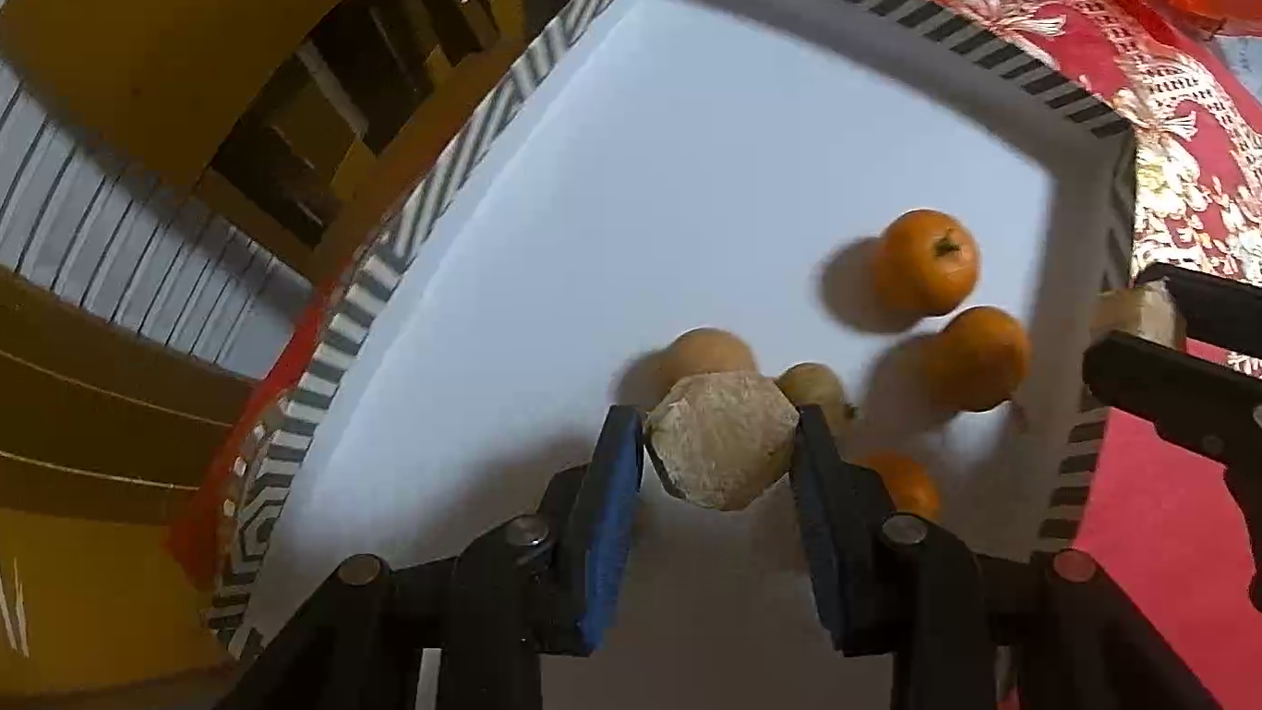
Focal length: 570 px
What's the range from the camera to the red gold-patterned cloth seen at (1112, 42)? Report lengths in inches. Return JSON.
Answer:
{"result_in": 10.1}
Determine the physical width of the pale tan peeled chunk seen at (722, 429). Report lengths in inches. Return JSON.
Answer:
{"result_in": 1.2}
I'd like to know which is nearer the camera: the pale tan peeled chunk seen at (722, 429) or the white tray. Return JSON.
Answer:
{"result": "pale tan peeled chunk"}
